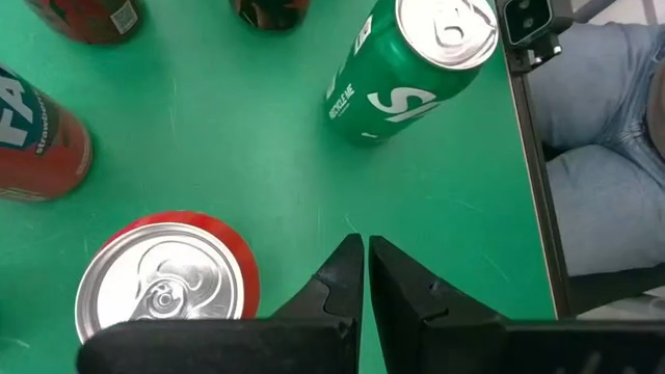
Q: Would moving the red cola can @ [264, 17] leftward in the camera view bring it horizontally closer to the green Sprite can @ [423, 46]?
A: no
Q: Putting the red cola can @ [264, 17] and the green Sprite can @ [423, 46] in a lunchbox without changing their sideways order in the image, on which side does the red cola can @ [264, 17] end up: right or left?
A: left
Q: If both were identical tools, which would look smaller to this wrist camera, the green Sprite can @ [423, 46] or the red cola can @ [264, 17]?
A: the red cola can
